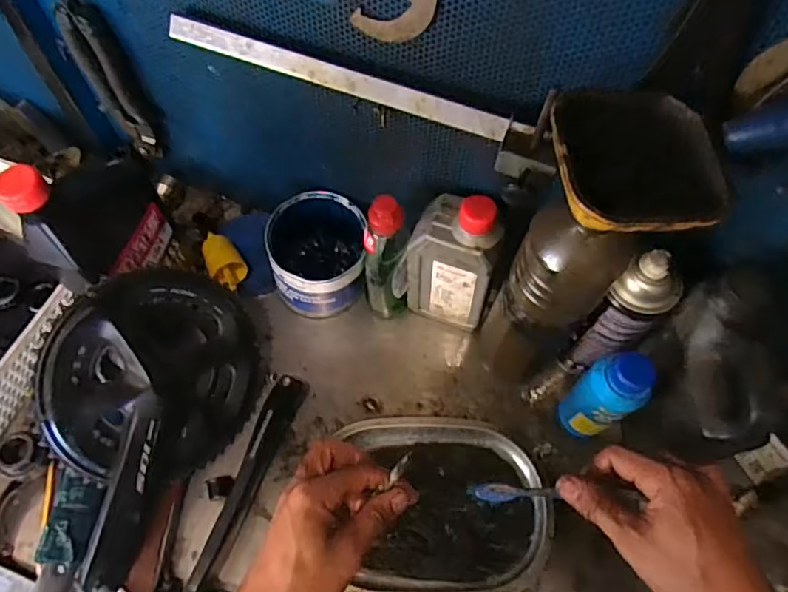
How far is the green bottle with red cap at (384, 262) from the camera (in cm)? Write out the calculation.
Edges: (386, 193), (386, 318)
True size ≈ 12.5 cm
Apparent size = 318 - 193 = 125 px
Focal length ≈ 570 px
Depth = focal length * true size / apparent size = 570 * 12.5 / 125 = 57.0 cm
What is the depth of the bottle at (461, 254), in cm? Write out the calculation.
Edges: (455, 195), (455, 326)
True size ≈ 12.5 cm
Apparent size = 326 - 195 = 131 px
Depth = focal length * true size / apparent size = 570 * 12.5 / 131 = 54.4 cm
